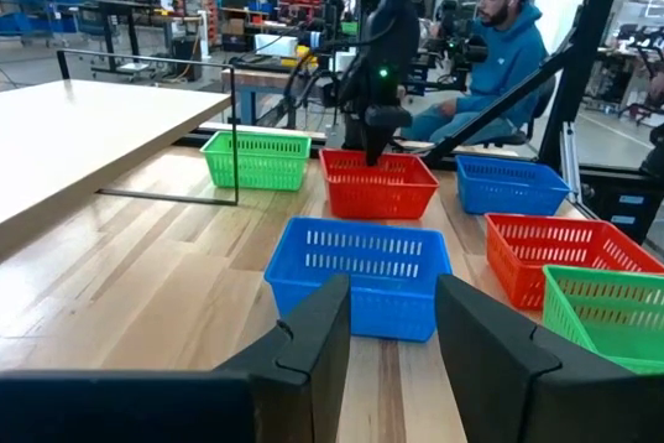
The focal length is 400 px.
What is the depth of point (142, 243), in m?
0.45
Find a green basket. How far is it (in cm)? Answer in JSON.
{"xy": [659, 323], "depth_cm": 37.7}
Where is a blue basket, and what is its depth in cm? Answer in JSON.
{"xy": [392, 258], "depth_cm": 41.9}
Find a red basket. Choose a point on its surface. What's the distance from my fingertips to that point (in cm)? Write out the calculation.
Where the fingertips would meet: at (400, 293), depth ≈ 11.0 cm
Red basket: at (381, 191), depth ≈ 53.2 cm
Forward = object depth - fingertip depth = 53.2 - 11.0 = 42.2 cm
Right of the fingertips ≈ 1.3 cm
Down from the fingertips ≈ -6.2 cm
Total distance = √(forward² + right² + down²) = √(42.2² + 1.3² + (-6.2)²) = 42.7 cm
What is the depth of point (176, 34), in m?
3.09
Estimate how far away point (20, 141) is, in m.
0.27
